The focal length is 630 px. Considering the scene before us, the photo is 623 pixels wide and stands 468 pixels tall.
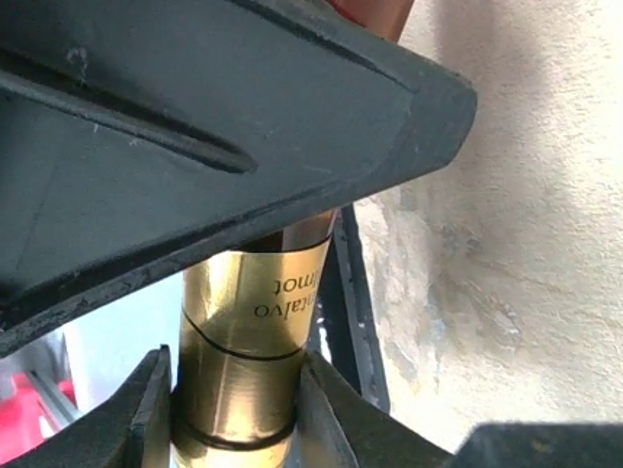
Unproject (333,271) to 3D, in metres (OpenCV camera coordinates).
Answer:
(0.007, 0.012, 0.216)

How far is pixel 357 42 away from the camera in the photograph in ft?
0.283

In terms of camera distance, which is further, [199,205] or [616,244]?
[616,244]

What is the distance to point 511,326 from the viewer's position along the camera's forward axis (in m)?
0.153

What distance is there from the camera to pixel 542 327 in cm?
14.6

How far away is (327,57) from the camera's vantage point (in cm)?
8.8

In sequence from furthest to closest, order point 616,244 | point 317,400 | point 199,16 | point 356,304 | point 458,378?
point 356,304, point 458,378, point 616,244, point 317,400, point 199,16

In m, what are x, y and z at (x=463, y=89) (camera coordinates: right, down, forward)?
(0.023, -0.022, 0.097)

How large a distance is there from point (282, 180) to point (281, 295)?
31mm

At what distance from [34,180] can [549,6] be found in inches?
4.12

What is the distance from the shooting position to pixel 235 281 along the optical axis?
0.372ft

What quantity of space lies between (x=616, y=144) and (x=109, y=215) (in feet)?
0.307

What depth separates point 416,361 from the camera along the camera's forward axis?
0.609 ft

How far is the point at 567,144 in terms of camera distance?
132 millimetres

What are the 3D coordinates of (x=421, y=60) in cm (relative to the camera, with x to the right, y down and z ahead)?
(1.6, -2.5, 9.3)

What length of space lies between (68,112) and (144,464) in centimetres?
4.4

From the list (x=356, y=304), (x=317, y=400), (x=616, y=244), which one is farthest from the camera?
(x=356, y=304)

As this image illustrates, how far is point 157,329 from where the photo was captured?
1.264ft

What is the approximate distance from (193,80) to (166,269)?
1.06 inches

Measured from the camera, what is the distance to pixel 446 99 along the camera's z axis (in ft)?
0.315

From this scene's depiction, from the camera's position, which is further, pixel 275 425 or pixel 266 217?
pixel 275 425

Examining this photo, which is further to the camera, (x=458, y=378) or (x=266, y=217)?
(x=458, y=378)

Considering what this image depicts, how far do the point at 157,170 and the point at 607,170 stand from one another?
87 millimetres
